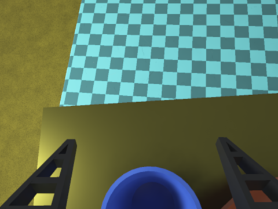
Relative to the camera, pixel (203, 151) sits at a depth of 0.230 m.
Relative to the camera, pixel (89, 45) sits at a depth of 0.280 m.
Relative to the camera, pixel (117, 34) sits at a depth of 0.281 m.
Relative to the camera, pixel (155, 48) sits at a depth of 0.271 m.
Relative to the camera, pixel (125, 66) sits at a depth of 0.266 m.
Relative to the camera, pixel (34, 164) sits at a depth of 1.034 m.
